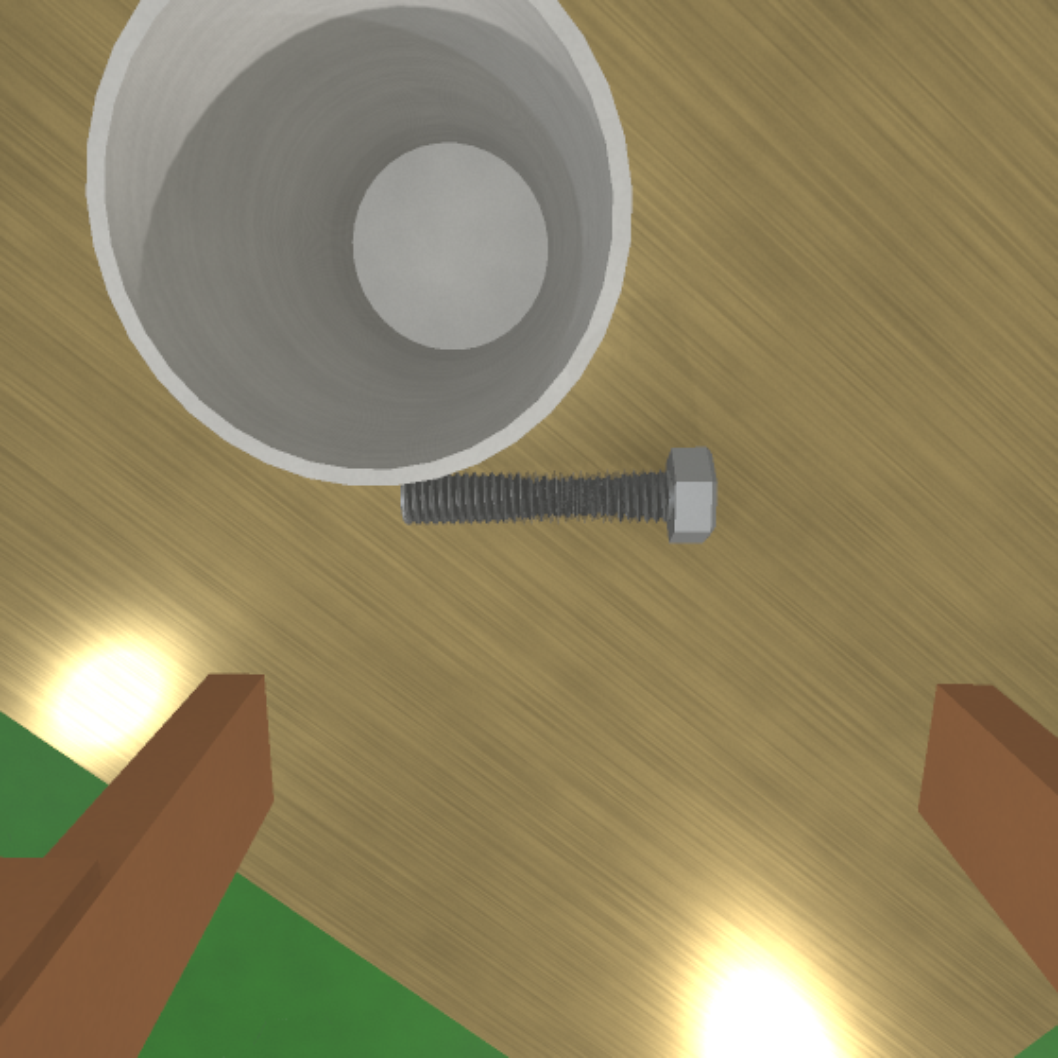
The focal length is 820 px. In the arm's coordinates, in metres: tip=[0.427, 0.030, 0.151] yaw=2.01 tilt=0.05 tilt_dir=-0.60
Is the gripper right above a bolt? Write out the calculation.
Bolt: at (620, 495)
Going straight down, the gripper lands at: (584, 514)
Error right in the image ≈ 0.011 m
Error up in the image ≈ 0.006 m
Image right, in the arm's axes = (cos(yaw), sin(yaw)) = (cos(2.01), sin(2.01)) = (-0.425, 0.905)
Image up, in the arm's axes = (-sin(yaw), cos(yaw)) = (-0.905, -0.425)
Move = error right × image right + error up × image up = 0.011 × (-0.425, 0.905) + 0.006 × (-0.905, -0.425) = (-0.010, 0.007) m
Target = tip + move = (0.427, 0.030) + (-0.010, 0.007) = (0.417, 0.037) m
Distance to move = √((-0.010)² + 0.007²) = 0.012 m
Lined up (within 0.02 m)? 0.012 < 0.02, so yes
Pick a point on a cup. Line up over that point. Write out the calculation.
Cup: at (359, 221)
Going straight down, the gripper lands at: (584, 514)
Error right in the image ≈ -0.065 m
Error up in the image ≈ 0.080 m
Image right, in the arm's axes = (cos(yaw), sin(yaw)) = (cos(2.01), sin(2.01)) = (-0.425, 0.905)
Image up, in the arm's axes = (-sin(yaw), cos(yaw)) = (-0.905, -0.425)
Move = error right × image right + error up × image up = -0.065 × (-0.425, 0.905) + 0.080 × (-0.905, -0.425) = (-0.045, -0.093) m
Target = tip + move = (0.427, 0.030) + (-0.045, -0.093) = (0.382, -0.063) m
Distance to move = √((-0.045)² + (-0.093)²) = 0.103 m
Already lined up (within 0.02 m)? 0.103 ≥ 0.02, so no
